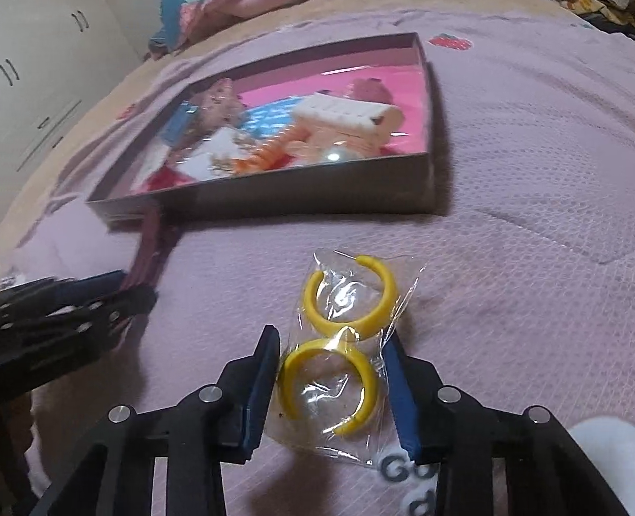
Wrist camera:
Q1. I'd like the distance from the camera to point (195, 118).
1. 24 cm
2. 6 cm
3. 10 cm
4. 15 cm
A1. 1.

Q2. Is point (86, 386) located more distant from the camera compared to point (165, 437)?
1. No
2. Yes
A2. 2.

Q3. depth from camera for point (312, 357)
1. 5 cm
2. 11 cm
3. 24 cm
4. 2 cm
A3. 2.

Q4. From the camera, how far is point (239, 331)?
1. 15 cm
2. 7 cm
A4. 1.

